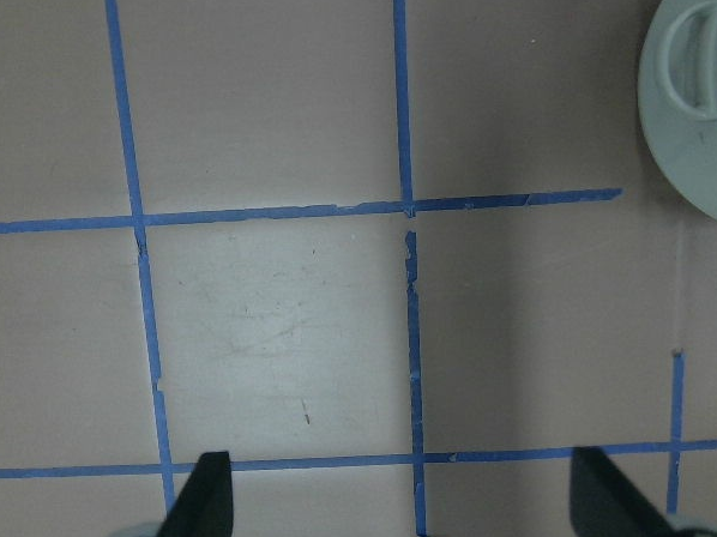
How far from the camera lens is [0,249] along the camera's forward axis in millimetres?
494

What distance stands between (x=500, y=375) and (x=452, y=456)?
90mm

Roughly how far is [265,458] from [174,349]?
135 mm

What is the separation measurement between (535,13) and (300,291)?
30.6cm

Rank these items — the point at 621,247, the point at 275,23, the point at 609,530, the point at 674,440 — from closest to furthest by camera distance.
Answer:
the point at 609,530 → the point at 275,23 → the point at 621,247 → the point at 674,440

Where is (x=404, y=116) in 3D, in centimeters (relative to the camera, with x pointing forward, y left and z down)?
(46.8, -3.9, -12.8)

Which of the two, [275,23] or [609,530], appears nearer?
[609,530]

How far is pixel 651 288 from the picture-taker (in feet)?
1.61

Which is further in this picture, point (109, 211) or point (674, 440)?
point (674, 440)

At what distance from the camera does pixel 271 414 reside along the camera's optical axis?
0.52 metres

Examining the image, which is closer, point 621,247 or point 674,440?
point 621,247

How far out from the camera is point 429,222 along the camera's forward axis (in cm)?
48.4

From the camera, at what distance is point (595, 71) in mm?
459

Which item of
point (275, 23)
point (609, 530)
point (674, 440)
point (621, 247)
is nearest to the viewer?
point (609, 530)

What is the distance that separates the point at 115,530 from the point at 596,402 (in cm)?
47.7

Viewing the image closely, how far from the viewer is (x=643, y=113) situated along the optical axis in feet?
1.40

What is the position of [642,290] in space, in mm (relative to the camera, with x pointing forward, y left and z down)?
(493, -251, 20)

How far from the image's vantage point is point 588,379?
509mm

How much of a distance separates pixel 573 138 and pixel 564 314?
0.15 metres

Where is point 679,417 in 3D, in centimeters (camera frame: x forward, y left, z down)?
(51.5, -29.6, 13.8)

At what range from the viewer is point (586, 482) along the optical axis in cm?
13.6

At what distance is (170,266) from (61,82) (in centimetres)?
18.0

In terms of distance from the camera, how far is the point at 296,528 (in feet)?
1.78
